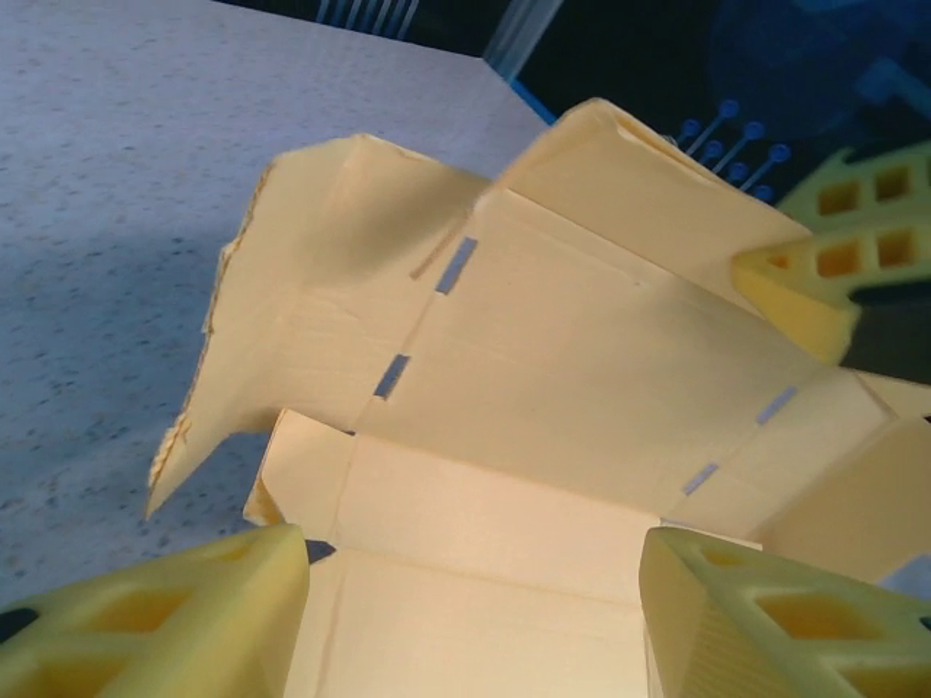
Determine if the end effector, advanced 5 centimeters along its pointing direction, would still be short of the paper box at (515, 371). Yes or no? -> Yes
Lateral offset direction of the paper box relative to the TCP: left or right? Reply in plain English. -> My answer: right.
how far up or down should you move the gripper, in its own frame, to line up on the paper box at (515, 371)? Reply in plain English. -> Shift 2.2 centimeters down.
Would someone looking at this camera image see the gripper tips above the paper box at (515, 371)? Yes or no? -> No.
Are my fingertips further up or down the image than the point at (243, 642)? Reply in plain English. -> In the image, the fingertips appear further up.
